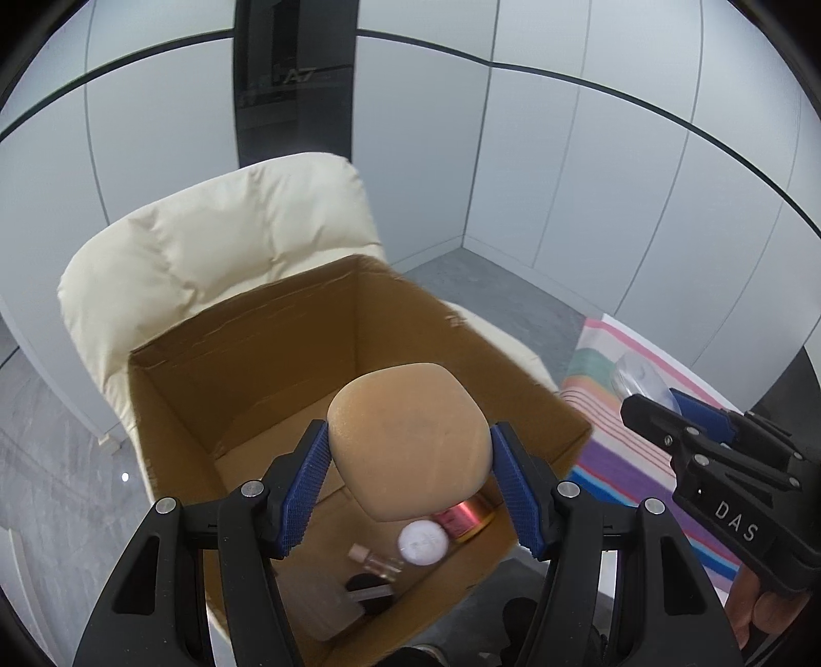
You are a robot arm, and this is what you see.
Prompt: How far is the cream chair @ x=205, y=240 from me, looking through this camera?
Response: Roughly 36 centimetres.

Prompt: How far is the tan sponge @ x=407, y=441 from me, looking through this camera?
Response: Roughly 11 centimetres.

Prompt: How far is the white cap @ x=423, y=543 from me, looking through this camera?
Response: Roughly 30 centimetres.

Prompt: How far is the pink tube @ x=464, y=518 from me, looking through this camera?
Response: Roughly 31 centimetres.

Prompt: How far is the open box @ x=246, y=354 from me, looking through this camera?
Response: Roughly 32 centimetres.

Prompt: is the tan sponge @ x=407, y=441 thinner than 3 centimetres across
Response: Nope.

